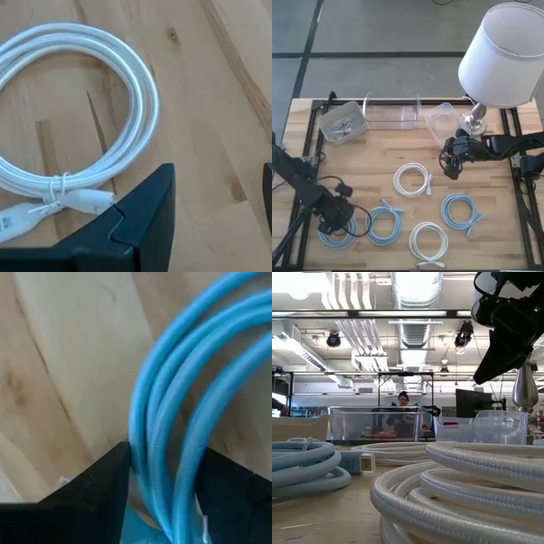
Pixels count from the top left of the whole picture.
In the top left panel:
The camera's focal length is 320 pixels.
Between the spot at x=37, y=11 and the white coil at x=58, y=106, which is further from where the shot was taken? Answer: The spot at x=37, y=11
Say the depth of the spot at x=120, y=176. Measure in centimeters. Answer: 24.2 cm
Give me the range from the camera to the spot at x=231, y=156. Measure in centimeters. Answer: 23.6 cm
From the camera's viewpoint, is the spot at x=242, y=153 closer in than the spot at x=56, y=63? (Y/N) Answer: Y
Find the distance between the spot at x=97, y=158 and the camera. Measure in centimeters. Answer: 25.0 cm
